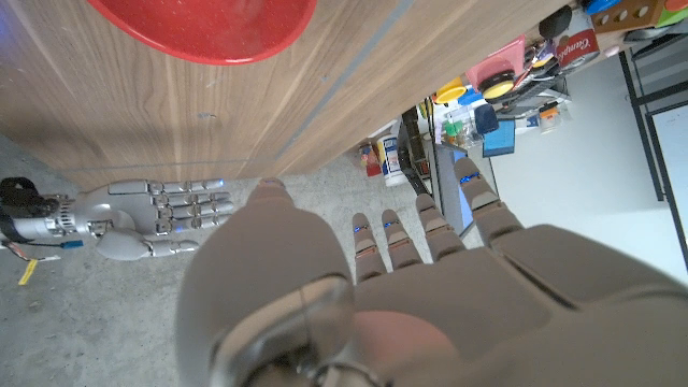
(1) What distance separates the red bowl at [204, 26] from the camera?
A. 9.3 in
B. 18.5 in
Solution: A
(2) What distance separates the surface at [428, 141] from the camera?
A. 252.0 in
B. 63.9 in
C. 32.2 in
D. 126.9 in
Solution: C
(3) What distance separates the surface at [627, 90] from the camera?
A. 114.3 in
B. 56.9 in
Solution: B
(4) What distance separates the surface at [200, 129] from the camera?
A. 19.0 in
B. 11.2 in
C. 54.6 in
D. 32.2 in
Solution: A
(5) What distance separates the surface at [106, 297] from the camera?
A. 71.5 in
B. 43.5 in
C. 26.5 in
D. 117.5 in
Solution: C
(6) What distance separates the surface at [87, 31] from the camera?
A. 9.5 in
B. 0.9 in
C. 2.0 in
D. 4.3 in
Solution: A
